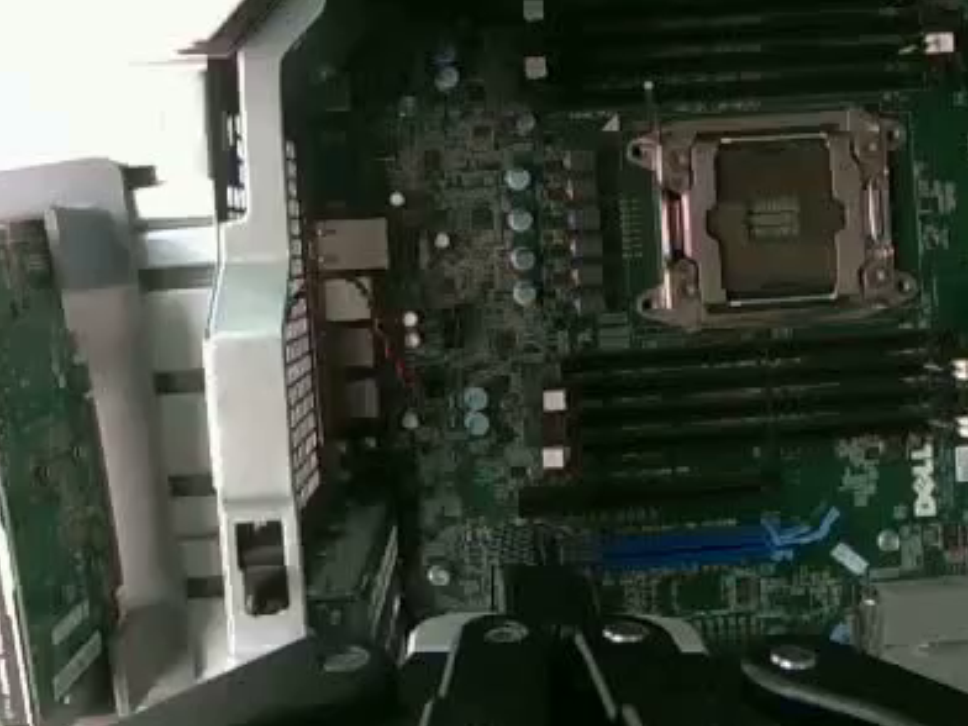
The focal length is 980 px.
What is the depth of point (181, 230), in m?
0.374
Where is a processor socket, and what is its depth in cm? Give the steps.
Pixel: (776, 223)
Edges: (659, 227), (891, 210)
Apparent size = sqrt((891 - 659)^2 + (227 - 210)^2) = 233 px
Real size: about 8.5 cm
Distance from the camera = focal length * real size / apparent size = 980 * 8.5 / 233 = 35.8 cm
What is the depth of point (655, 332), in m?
0.356
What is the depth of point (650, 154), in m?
0.356
